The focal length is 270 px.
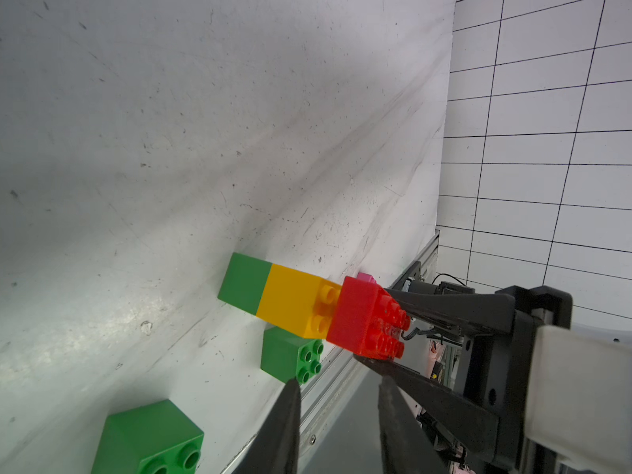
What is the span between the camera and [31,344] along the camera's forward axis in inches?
4.53

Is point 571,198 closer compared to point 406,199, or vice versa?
point 406,199

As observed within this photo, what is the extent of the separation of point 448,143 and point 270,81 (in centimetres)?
59.5

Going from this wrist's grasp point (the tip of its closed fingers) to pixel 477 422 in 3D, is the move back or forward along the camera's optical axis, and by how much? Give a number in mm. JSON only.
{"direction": "forward", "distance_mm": 34}

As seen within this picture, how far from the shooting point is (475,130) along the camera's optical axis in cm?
61.1

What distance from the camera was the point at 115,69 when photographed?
125 millimetres

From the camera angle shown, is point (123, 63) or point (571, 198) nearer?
point (123, 63)

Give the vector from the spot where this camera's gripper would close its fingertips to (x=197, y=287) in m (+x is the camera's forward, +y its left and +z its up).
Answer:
(0.076, 0.079, 0.021)

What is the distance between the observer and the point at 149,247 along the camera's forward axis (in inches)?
5.74

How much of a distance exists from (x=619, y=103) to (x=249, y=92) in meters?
0.67

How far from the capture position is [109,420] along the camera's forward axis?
0.14m

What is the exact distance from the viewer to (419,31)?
41.7 cm

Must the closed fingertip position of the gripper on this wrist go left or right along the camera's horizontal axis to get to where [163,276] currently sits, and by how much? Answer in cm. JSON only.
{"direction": "left", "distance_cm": 9.0}

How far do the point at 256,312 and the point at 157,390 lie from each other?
7.0 centimetres

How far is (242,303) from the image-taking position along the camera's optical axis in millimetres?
172

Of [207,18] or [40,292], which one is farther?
[207,18]

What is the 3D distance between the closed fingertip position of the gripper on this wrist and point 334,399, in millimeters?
290

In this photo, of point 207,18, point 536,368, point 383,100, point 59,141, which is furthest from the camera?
point 383,100

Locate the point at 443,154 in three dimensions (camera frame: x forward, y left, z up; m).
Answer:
(0.666, -0.327, 0.197)

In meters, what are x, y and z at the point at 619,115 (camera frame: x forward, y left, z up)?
(0.462, -0.558, 0.211)

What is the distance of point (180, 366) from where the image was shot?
16.9 centimetres

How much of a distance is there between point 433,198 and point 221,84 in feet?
1.99

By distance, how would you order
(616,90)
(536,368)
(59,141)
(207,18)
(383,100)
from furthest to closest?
(616,90) > (383,100) > (207,18) > (59,141) > (536,368)

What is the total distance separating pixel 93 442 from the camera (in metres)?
0.14

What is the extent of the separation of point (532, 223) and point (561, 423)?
26.31 inches

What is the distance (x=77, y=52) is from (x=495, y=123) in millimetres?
709

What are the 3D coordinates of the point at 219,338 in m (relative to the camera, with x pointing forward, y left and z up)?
(0.190, 0.067, -0.067)
